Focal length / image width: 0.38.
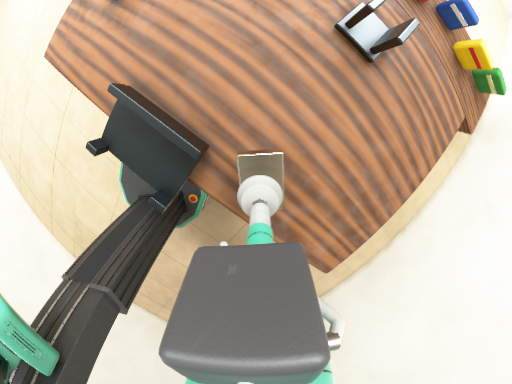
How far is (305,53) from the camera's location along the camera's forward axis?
0.27 metres

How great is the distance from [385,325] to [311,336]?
5.405 ft

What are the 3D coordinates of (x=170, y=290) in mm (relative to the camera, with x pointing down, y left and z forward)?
(1016, 882, 1682)

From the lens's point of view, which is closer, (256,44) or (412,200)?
(256,44)

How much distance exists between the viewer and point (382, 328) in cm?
96.4

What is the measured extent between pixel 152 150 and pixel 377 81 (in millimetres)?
459

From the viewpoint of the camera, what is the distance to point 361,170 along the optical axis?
1.179 ft

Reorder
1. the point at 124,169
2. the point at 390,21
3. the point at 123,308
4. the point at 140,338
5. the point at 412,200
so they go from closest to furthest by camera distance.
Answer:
the point at 390,21, the point at 123,308, the point at 124,169, the point at 412,200, the point at 140,338

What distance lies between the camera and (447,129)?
30.6 centimetres

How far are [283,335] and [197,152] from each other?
287 millimetres

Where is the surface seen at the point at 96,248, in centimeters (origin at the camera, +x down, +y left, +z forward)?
(21.4, 60.3, 53.4)

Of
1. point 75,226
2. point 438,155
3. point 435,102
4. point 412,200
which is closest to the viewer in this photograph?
point 435,102

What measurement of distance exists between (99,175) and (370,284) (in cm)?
242.3

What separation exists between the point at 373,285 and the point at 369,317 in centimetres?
28.6

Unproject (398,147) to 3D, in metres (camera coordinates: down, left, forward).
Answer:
(-0.097, -0.312, 0.336)

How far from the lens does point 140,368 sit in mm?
1239

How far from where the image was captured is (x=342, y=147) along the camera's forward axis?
342 mm

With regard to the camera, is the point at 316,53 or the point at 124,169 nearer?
the point at 316,53

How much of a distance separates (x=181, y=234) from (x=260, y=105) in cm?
129.9

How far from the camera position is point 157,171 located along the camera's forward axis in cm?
34.3

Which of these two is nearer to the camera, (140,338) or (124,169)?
(124,169)

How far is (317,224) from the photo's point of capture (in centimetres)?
41.1

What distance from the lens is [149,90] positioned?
297mm
